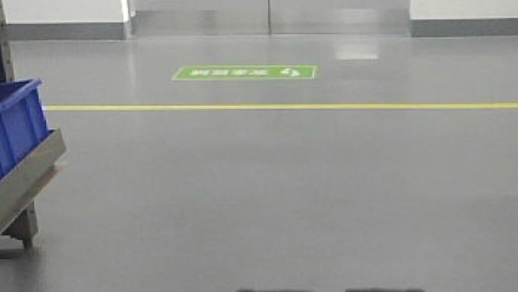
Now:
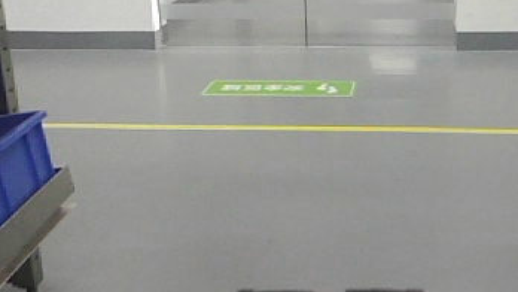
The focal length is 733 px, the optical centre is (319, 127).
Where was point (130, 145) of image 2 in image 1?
[107, 123]
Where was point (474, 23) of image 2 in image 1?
[427, 11]
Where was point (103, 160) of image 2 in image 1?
[83, 136]
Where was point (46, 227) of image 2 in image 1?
[43, 180]
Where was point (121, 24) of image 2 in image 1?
[92, 16]
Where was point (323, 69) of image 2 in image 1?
[287, 55]
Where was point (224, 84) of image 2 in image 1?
[192, 69]
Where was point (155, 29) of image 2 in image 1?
[124, 20]
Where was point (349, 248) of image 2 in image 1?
[311, 203]
